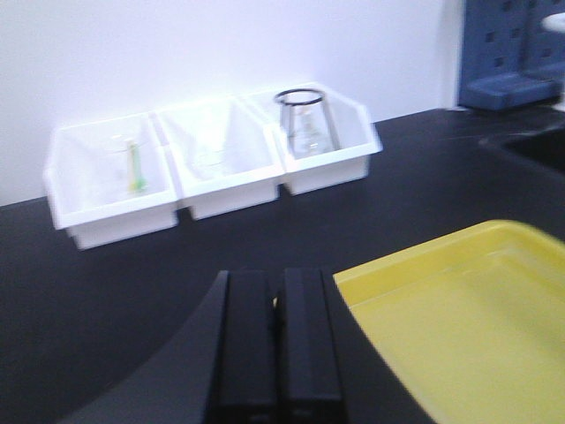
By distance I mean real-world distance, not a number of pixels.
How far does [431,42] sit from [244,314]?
0.93 m

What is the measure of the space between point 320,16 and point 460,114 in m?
0.37

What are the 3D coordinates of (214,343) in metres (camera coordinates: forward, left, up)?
(0.083, 0.011, -0.028)

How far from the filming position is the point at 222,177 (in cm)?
60.9

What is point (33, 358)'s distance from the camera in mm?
437

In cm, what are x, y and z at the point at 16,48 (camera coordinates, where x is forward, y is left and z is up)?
(64.1, 37.6, 21.5)

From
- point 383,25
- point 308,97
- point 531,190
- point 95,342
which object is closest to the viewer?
point 95,342

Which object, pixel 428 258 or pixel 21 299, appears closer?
pixel 428 258

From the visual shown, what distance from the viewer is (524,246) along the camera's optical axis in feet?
1.63

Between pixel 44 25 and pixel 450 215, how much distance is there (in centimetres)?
64.2

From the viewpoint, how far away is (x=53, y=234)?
0.64m

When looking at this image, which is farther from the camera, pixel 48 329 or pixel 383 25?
pixel 383 25

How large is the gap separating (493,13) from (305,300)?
0.98 metres

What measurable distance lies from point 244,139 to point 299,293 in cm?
65.2

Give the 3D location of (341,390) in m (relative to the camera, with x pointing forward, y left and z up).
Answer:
(0.073, -0.012, -0.033)

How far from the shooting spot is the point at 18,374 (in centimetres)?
42.2

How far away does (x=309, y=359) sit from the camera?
0.268 ft

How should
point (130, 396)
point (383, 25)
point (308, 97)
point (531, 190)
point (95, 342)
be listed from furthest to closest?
point (383, 25)
point (308, 97)
point (531, 190)
point (95, 342)
point (130, 396)

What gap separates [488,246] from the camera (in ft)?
1.68

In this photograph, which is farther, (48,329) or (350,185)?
(350,185)

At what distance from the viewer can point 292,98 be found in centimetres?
75.2

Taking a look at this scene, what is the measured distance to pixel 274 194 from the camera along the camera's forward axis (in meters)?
0.67

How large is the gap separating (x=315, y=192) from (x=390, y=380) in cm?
61.1
